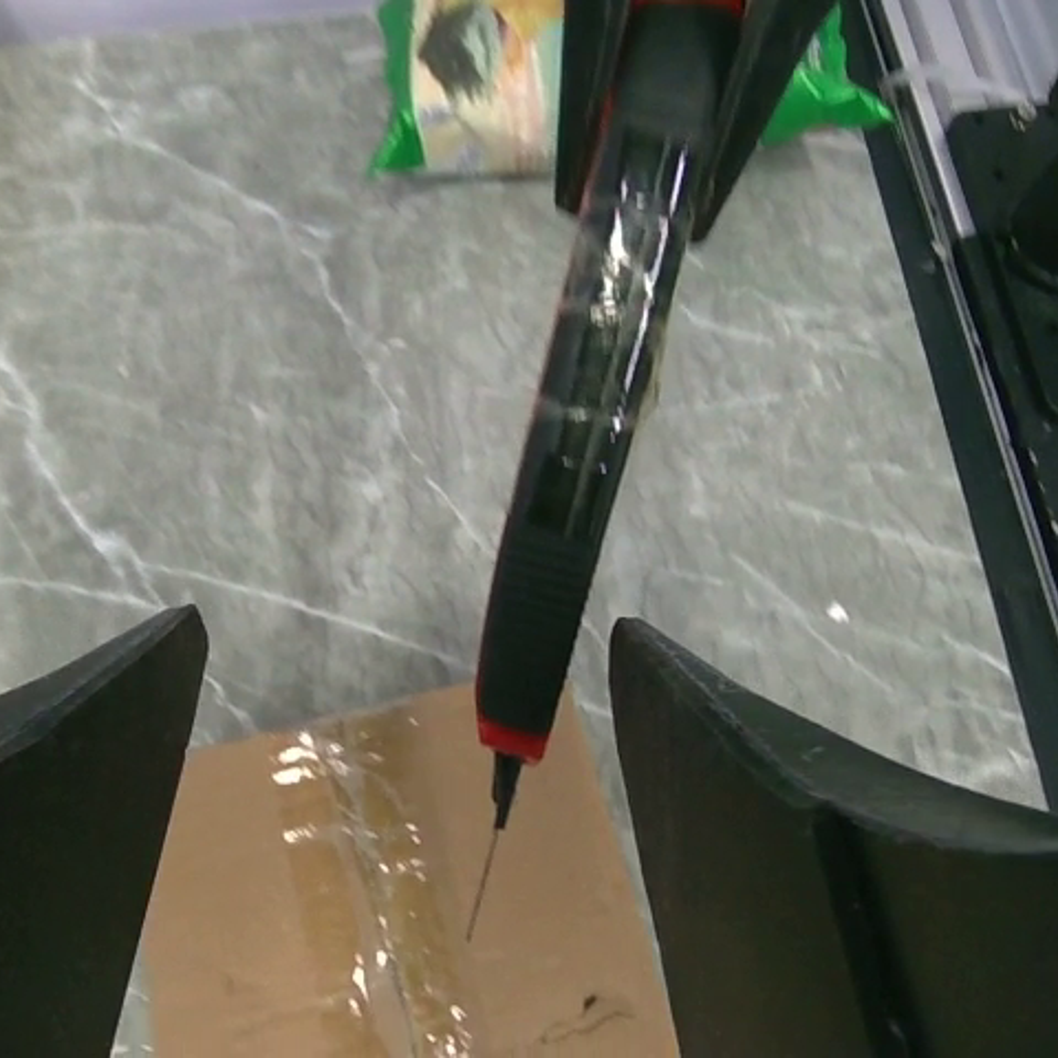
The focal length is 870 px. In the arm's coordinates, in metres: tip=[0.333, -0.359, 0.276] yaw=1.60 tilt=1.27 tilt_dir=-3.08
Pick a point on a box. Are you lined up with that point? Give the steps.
Box: pixel (325, 847)
Going straight down, the gripper lands at: (468, 758)
Offset right in the picture: about -0.048 m
Offset up in the picture: about -0.030 m
Picture right, in the arm's axes = (cos(yaw), sin(yaw)) = (cos(1.60), sin(1.60)) = (-0.029, 1.000)
Picture up, in the arm's axes = (-sin(yaw), cos(yaw)) = (-1.000, -0.029)
Move = offset right * picture right + offset up * picture up = -0.048 * (-0.029, 1.000) + (-0.030) * (-1.000, -0.029) = (0.031, -0.047) m
New position = tip + move = (0.333, -0.359) + (0.031, -0.047) = (0.364, -0.406) m
Distance to move = sqrt(0.031^2 + (-0.047)^2) = 0.056 m
Lined up (within 0.02 m)? 0.056 >= 0.02, so no
